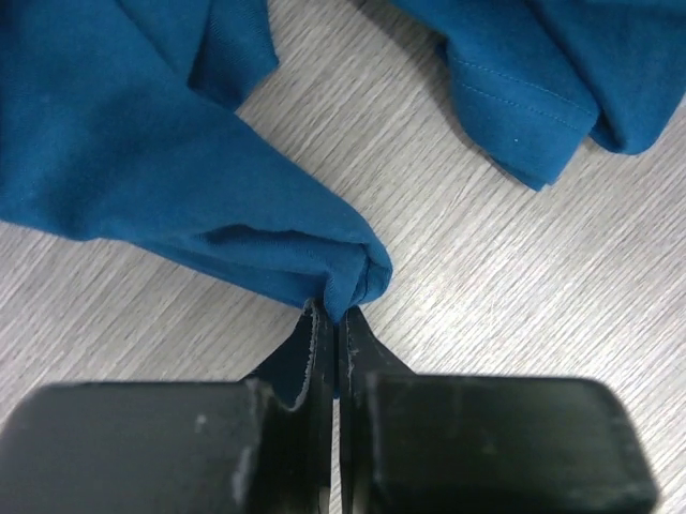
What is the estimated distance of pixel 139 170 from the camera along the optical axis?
132 millimetres

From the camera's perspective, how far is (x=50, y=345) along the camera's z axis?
15.3 cm

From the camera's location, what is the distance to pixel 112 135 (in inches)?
5.08

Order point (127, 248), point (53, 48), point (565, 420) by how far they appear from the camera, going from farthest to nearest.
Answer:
point (127, 248) > point (53, 48) > point (565, 420)

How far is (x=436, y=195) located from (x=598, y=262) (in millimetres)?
65

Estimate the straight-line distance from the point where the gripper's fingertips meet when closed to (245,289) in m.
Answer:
0.033

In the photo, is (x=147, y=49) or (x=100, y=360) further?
(x=100, y=360)

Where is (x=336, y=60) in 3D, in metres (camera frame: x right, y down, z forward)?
(-0.003, -0.068, 0.142)

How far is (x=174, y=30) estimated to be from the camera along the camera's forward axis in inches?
5.06

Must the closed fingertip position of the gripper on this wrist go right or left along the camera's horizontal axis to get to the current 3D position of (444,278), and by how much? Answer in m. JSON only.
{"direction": "right", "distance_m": 0.040}

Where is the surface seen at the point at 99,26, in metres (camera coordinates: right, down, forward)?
(-0.074, -0.070, 0.125)

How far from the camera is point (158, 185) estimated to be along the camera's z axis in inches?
5.18

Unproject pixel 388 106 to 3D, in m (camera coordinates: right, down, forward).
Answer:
(0.015, -0.053, 0.145)

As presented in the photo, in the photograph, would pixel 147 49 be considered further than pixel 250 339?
No

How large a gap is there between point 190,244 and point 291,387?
3.19 inches

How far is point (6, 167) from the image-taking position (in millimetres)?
124

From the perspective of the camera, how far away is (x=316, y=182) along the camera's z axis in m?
0.142

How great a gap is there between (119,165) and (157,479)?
12.5cm

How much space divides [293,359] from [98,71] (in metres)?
0.107

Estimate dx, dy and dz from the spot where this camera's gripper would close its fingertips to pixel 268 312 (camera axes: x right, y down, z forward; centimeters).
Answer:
(-2.4, 0.1, 0.4)

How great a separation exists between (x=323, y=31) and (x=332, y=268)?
8.0cm

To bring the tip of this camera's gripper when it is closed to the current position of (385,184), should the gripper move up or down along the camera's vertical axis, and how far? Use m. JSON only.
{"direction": "up", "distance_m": 0.044}

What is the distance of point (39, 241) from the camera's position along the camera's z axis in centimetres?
14.8

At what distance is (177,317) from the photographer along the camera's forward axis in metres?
0.152

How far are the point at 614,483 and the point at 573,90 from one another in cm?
13.0

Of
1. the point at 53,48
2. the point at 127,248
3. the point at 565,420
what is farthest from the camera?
the point at 127,248

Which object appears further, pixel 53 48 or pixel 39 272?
pixel 39 272
